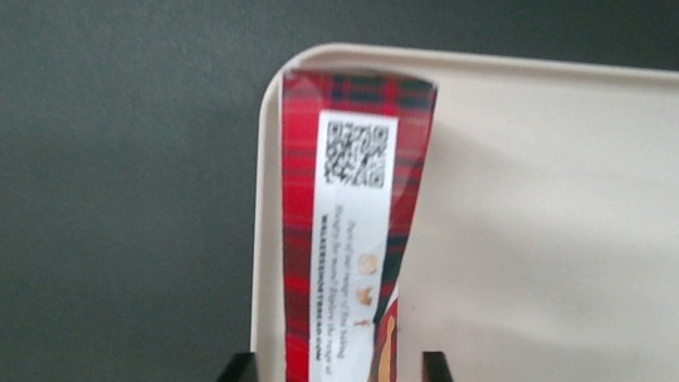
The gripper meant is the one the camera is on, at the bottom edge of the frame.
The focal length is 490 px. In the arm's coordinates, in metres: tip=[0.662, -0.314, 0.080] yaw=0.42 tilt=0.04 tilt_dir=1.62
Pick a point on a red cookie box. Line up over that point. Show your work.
Red cookie box: at (348, 283)
Where the gripper would land: (334, 368)
Offset right in the picture ≈ 0.006 m
Offset up in the picture ≈ 0.040 m
Picture right, in the arm's axes = (cos(yaw), sin(yaw)) = (cos(0.42), sin(0.42)) = (0.913, 0.408)
Picture up, in the arm's axes = (-sin(yaw), cos(yaw)) = (-0.408, 0.913)
Move = offset right · picture right + offset up · picture up = 0.006 · (0.913, 0.408) + 0.040 · (-0.408, 0.913) = (-0.011, 0.039) m
Target = tip + move = (0.662, -0.314) + (-0.011, 0.039) = (0.651, -0.275) m
Length of the move = √((-0.011)² + 0.039²) = 0.041 m
Already lined up (within 0.02 m)? 0.041 ≥ 0.02, so no
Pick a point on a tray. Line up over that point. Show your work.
Tray: at (594, 283)
Where the gripper would land: (334, 368)
Offset right in the picture ≈ 0.122 m
Offset up in the picture ≈ 0.007 m
Picture right, in the arm's axes = (cos(yaw), sin(yaw)) = (cos(0.42), sin(0.42)) = (0.913, 0.408)
Picture up, in the arm's axes = (-sin(yaw), cos(yaw)) = (-0.408, 0.913)
Move = offset right · picture right + offset up · picture up = 0.122 · (0.913, 0.408) + 0.007 · (-0.408, 0.913) = (0.109, 0.056) m
Target = tip + move = (0.662, -0.314) + (0.109, 0.056) = (0.771, -0.258) m
Length of the move = √(0.109² + 0.056²) = 0.123 m
Already lined up (within 0.02 m)? 0.123 ≥ 0.02, so no
